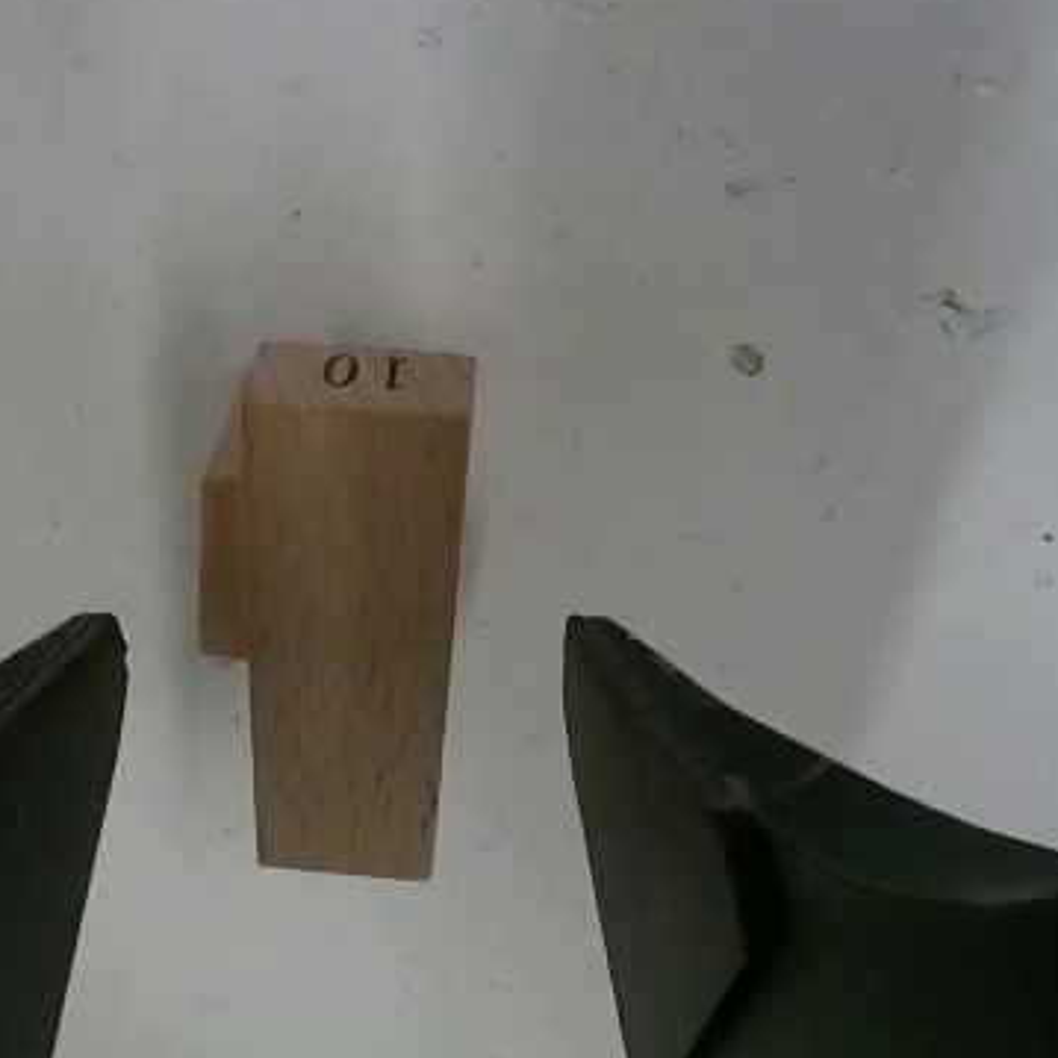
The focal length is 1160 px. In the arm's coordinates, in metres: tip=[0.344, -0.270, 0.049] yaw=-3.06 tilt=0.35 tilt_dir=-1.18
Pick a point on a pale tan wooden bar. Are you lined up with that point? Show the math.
Pale tan wooden bar: at (358, 632)
Going straight down, the gripper lands at: (334, 640)
Gap right in the image ≈ 0.005 m
Gap up in the image ≈ 0.010 m
Image right, in the arm's axes = (cos(yaw), sin(yaw)) = (cos(-3.06), sin(-3.06)) = (-0.997, -0.082)
Image up, in the arm's axes = (-sin(yaw), cos(yaw)) = (0.082, -0.997)
Move = gap right × image right + gap up × image up = 0.005 × (-0.997, -0.082) + 0.010 × (0.082, -0.997) = (-0.004, -0.010) m
New position = tip + move = (0.344, -0.270) + (-0.004, -0.010) = (0.340, -0.280) m
Length of the move = √((-0.004)² + (-0.010)²) = 0.011 m
Lined up (within 0.02 m)? 0.011 < 0.02, so yes
